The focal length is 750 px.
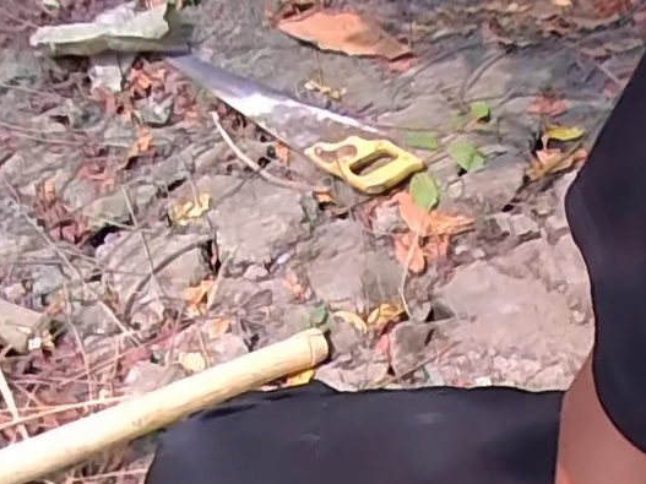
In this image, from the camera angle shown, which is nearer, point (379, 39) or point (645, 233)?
point (645, 233)

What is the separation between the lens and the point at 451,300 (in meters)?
0.96

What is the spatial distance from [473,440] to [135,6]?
1.33m

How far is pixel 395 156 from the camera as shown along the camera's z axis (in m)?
1.10

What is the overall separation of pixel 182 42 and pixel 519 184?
68.6cm

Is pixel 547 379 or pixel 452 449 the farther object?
pixel 547 379

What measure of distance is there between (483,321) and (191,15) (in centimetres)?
88.3

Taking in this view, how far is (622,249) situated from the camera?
0.29 metres

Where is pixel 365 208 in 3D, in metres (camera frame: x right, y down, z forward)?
(0.061, -0.047, 1.080)

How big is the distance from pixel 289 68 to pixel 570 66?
0.48m

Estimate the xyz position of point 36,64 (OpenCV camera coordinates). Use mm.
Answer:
(-510, -316, 1339)

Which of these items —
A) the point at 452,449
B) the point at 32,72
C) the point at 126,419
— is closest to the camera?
the point at 452,449

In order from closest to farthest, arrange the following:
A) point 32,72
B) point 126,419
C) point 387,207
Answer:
1. point 126,419
2. point 387,207
3. point 32,72

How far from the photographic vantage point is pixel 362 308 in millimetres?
931

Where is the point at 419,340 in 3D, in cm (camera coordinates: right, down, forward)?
(11.5, 11.6, 89.6)

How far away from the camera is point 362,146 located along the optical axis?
3.647 ft

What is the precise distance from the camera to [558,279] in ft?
3.15

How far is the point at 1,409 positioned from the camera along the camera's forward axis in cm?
80.3

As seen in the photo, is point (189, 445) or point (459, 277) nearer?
point (189, 445)

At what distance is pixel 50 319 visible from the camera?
2.943ft

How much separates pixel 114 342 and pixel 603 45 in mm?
975

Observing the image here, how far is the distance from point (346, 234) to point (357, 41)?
47.4 centimetres

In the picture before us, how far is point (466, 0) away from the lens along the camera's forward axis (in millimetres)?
1454
